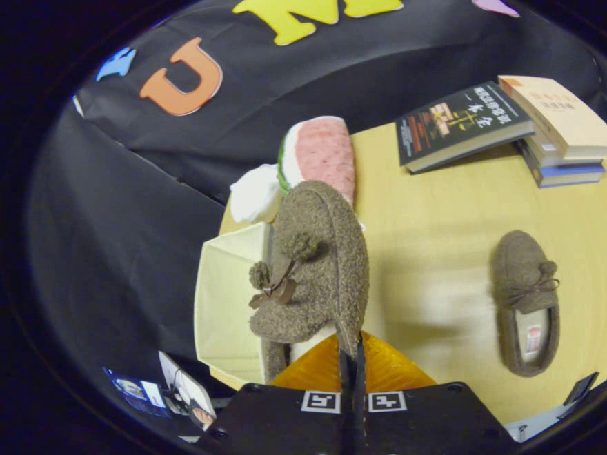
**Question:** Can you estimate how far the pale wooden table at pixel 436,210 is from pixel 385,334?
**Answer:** 25.5 centimeters

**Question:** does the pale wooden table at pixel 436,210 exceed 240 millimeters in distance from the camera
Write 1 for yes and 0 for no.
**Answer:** 1

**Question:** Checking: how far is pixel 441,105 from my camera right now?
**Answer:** 32.5 centimeters

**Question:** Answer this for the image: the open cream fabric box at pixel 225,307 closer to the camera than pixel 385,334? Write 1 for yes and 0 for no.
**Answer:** 0

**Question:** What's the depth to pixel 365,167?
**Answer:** 47.7 centimeters

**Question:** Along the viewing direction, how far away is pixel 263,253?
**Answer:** 29.7 centimeters

